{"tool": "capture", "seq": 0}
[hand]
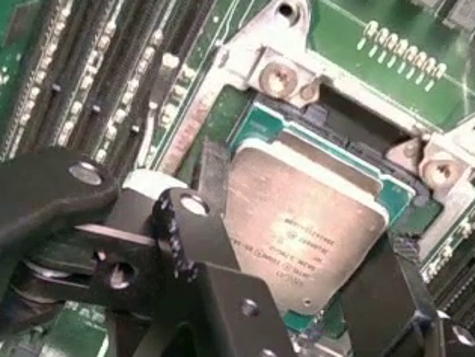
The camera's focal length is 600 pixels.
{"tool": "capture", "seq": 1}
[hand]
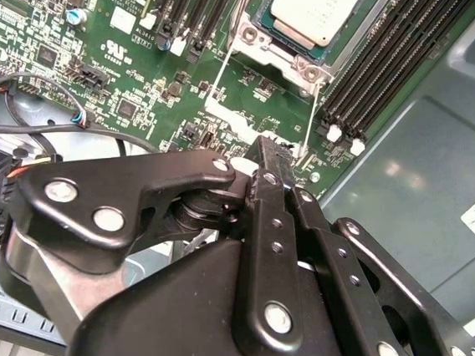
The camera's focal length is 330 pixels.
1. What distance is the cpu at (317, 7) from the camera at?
Its depth is about 189 millimetres.
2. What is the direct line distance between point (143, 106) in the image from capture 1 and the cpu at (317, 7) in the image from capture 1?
~129 millimetres
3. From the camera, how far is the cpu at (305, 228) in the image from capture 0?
It's 146 millimetres away.
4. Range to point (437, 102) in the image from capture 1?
It's roughly 197 millimetres from the lens.
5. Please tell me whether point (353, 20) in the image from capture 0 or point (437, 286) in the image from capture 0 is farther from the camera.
I'd go with point (437, 286) in the image from capture 0.
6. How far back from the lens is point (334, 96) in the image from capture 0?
About 145 millimetres from the camera.
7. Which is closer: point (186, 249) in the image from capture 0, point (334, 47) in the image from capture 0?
It's point (186, 249) in the image from capture 0.
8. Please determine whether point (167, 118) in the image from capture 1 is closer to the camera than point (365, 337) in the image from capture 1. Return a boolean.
False
